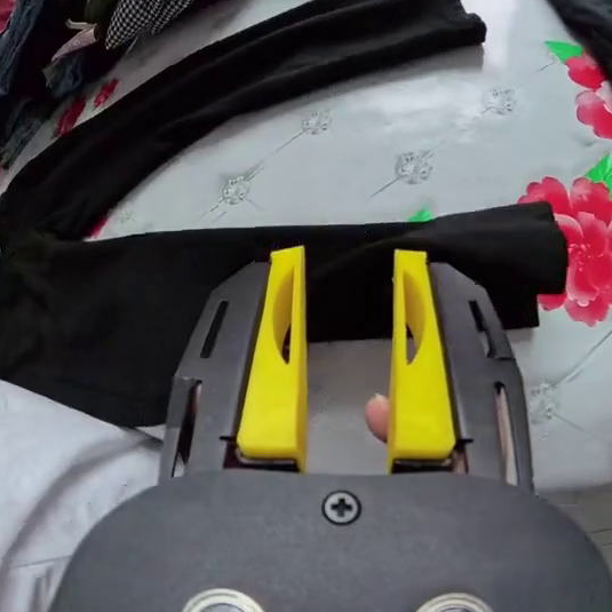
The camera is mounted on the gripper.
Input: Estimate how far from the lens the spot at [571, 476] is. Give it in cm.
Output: 20.3
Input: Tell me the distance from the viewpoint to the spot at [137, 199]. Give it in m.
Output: 0.439
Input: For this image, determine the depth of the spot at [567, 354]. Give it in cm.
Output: 22.0
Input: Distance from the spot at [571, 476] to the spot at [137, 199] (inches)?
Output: 24.6
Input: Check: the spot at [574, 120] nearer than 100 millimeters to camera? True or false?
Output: false
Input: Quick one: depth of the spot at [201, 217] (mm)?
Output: 381
